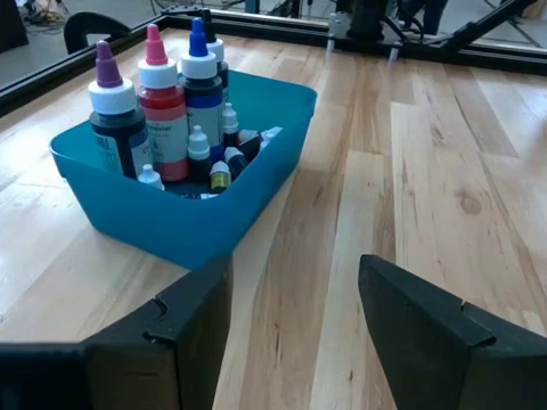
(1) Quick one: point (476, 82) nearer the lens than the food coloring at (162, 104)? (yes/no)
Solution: no
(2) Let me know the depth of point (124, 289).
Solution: Point (124, 289) sits about 22.6 cm away.
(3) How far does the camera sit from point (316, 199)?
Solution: Somewhere near 30.8 cm.
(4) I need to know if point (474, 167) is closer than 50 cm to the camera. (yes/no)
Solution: yes
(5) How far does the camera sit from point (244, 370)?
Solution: Looks like 19.1 cm.
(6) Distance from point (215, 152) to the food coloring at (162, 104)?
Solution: roughly 6.2 cm
